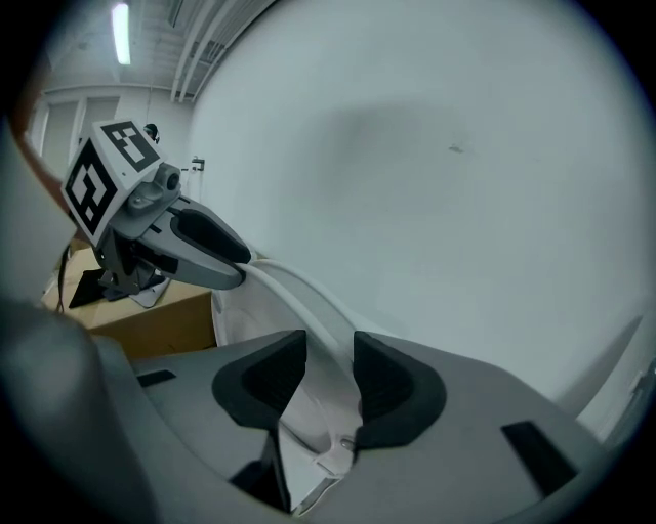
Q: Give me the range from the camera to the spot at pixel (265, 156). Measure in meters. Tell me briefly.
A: The depth of the spot at pixel (265, 156) is 0.501 m.
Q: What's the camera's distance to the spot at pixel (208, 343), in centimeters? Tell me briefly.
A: Measured from the camera, the spot at pixel (208, 343) is 36.4 cm away.
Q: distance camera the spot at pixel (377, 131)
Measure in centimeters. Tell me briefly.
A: The distance between the lens and the spot at pixel (377, 131) is 27.6 cm.
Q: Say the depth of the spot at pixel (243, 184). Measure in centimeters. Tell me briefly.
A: The spot at pixel (243, 184) lies at roughly 62.3 cm from the camera.
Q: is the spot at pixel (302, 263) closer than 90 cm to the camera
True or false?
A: true
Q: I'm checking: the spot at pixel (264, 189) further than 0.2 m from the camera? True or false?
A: true
